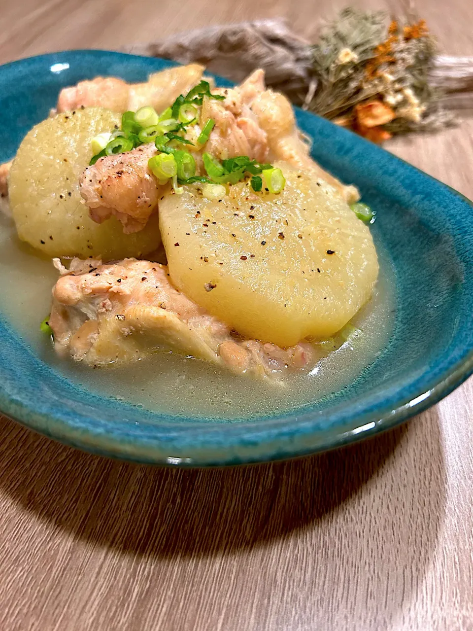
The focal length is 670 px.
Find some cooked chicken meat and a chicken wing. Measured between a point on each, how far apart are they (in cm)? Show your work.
Cooked chicken meat: pixel (228, 138), depth ≈ 23.5 cm
Chicken wing: pixel (151, 321), depth ≈ 20.7 cm
Difference across the image ≈ 6.8 cm
Depth difference = 23.5 - 20.7 = 2.8 cm
Total distance = √(difference across the image² + depth difference²) = √(6.8² + 2.8²) = 7.4 cm
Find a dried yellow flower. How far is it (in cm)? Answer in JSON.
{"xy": [373, 114], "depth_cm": 37.0}
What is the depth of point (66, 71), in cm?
30.6
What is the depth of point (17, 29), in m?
0.42
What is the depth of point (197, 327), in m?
0.21
